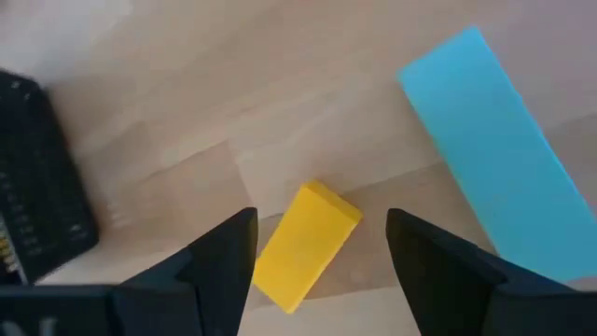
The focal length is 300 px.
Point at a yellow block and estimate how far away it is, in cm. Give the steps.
Location: (305, 245)
Edge pixels: (264, 294), (337, 194)
Apparent size = sqrt((337 - 264)^2 + (294 - 194)^2) = 124 px
Physical size: about 5.8 cm
Depth = focal length * physical size / apparent size = 300 * 5.8 / 124 = 14.0 cm
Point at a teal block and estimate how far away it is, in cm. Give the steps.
Location: (488, 153)
Edge pixels: (432, 50), (575, 279)
Apparent size = sqrt((575 - 432)^2 + (279 - 50)^2) = 270 px
Physical size: about 9.0 cm
Depth = focal length * physical size / apparent size = 300 * 9.0 / 270 = 10.0 cm
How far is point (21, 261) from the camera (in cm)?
16.9
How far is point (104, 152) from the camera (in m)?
0.217
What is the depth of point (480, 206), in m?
0.109
